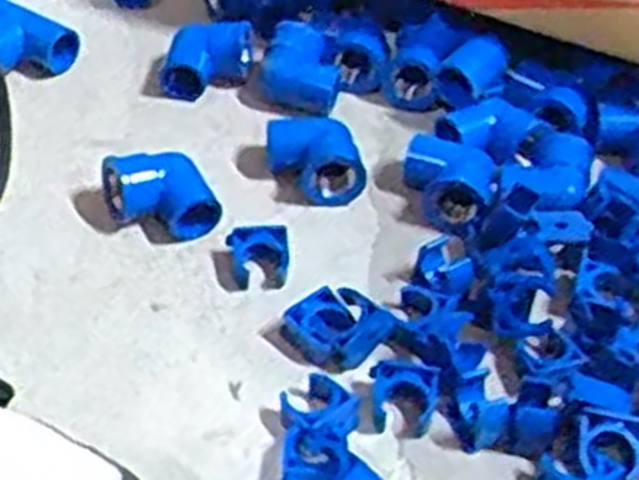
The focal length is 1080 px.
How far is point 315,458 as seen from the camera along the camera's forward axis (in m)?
0.427

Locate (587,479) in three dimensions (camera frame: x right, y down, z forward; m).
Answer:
(0.104, 0.093, 0.426)

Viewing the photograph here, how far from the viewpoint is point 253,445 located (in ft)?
1.462

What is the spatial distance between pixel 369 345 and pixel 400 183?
107mm

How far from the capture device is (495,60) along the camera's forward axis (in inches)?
23.06

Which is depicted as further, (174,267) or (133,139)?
(133,139)

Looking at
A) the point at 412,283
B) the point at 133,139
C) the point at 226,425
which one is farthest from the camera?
the point at 133,139

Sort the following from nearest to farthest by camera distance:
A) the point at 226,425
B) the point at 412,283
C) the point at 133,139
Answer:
1. the point at 226,425
2. the point at 412,283
3. the point at 133,139

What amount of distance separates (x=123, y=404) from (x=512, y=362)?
0.168 meters

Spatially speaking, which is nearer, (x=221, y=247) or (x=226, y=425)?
(x=226, y=425)

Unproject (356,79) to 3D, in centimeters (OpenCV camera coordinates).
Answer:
(2.1, -9.0, 60.6)

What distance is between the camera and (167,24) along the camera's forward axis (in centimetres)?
63.6

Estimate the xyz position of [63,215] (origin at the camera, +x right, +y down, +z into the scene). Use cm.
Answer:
(-12.5, -1.2, 52.8)

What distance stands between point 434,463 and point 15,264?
0.211 metres

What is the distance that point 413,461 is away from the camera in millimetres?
443

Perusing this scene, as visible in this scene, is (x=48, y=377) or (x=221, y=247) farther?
(x=221, y=247)

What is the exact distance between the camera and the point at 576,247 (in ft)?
1.693

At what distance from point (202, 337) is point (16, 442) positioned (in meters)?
0.119

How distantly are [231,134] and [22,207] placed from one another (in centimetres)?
11.4

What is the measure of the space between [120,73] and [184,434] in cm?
24.3

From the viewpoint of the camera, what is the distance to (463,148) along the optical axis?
21.17 inches

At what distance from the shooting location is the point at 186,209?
0.503 m

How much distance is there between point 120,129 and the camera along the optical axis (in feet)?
1.863
